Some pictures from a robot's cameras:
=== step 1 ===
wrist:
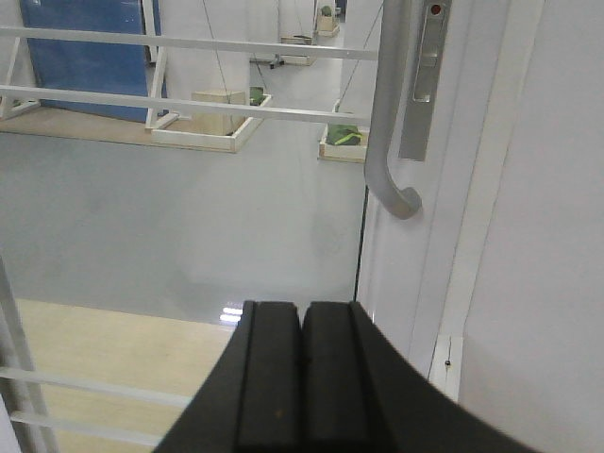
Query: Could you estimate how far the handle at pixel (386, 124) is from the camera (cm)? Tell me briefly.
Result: Roughly 45.3cm from the viewpoint.
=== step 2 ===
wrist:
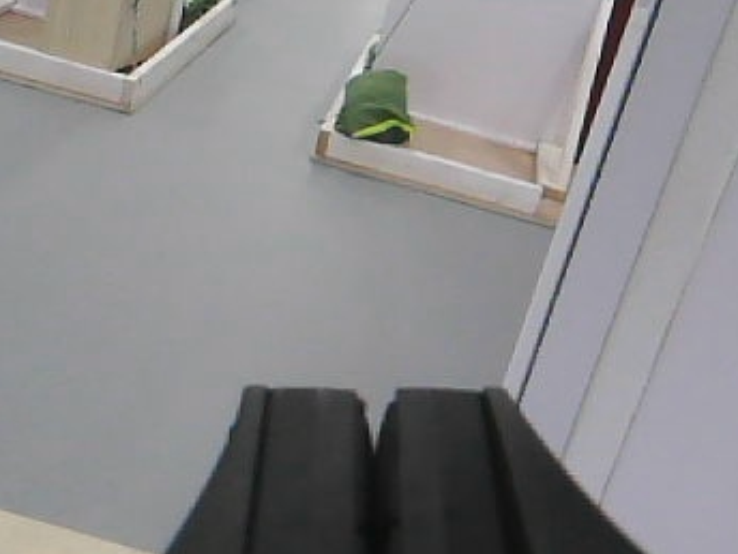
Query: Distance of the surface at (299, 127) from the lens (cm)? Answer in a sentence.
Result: The camera is 293.8cm from the surface at (299, 127).
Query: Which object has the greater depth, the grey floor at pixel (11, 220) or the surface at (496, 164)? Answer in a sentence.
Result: My answer is the surface at (496, 164).
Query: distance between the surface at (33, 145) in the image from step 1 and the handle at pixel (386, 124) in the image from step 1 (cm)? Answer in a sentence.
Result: The distance is about 42.9cm.
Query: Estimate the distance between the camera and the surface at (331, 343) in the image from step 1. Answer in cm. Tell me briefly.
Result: 9.7cm, roughly.
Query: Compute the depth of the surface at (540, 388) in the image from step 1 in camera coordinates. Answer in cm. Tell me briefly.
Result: Looks like 60.9cm.
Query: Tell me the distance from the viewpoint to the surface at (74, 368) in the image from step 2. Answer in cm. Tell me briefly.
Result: 175.4cm, roughly.
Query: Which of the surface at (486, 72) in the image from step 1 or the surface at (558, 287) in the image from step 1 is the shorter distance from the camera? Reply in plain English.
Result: Going with the surface at (486, 72) in the image from step 1.
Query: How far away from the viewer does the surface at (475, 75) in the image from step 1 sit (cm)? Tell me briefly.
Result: Estimated at 45.9cm.
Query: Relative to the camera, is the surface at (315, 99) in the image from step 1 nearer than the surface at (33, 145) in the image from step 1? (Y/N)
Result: Y
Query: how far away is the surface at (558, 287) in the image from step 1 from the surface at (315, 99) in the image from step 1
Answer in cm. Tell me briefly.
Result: Estimated: 35.4cm.
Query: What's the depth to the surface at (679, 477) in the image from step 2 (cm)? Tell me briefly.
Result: Somewhere near 60.7cm.
